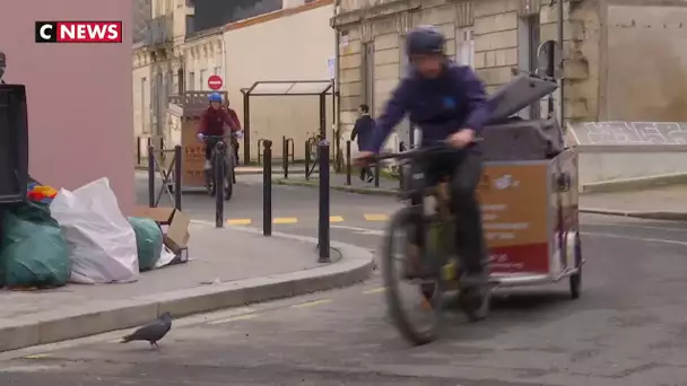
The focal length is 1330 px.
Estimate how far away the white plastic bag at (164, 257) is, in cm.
1103.9
